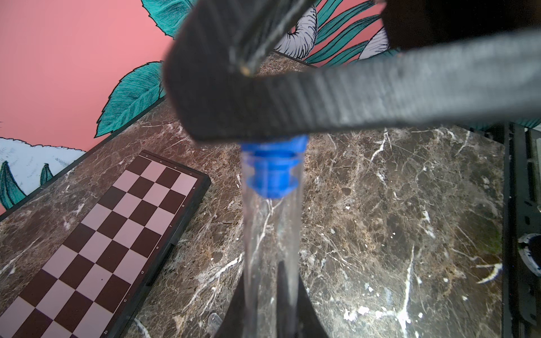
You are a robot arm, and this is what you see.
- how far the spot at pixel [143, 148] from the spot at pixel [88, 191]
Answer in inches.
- 4.5 inches
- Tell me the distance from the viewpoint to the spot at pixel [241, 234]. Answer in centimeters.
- 31.3 centimeters
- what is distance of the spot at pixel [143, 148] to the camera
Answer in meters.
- 0.398 meters
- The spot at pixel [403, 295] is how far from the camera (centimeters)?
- 27.3 centimeters
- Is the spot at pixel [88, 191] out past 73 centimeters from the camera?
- no
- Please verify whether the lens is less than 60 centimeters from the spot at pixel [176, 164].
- yes
